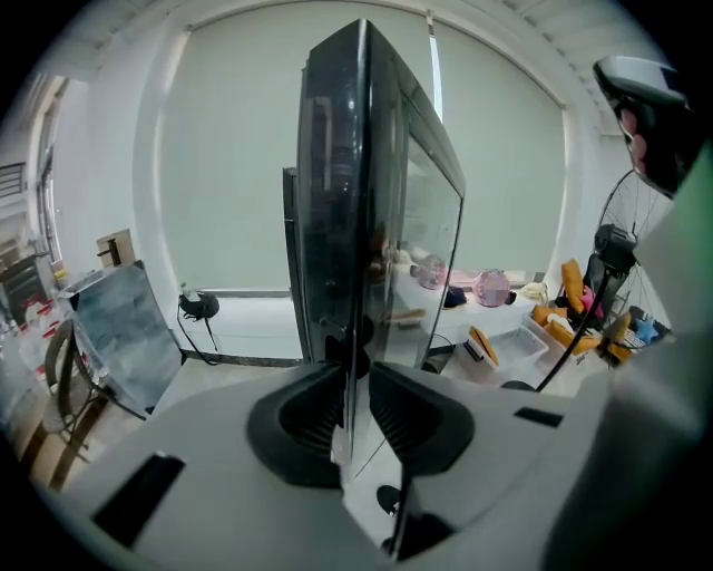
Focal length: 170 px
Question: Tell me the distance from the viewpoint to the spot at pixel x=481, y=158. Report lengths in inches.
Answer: That's 30.8 in.

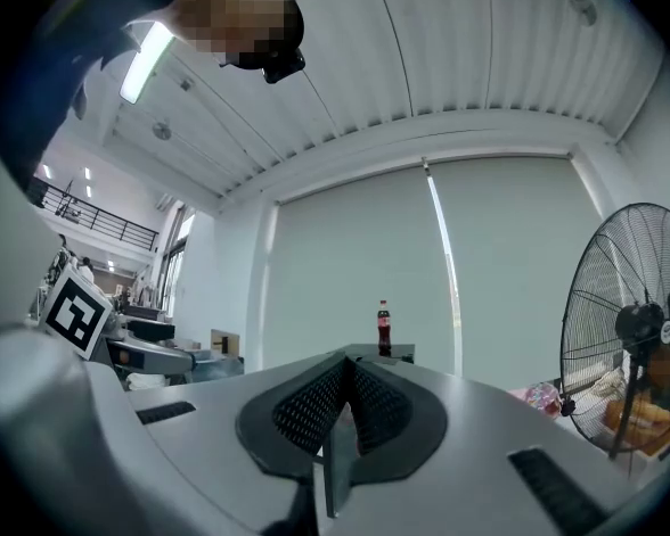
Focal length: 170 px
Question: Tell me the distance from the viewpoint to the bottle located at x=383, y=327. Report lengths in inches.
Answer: That's 29.7 in.

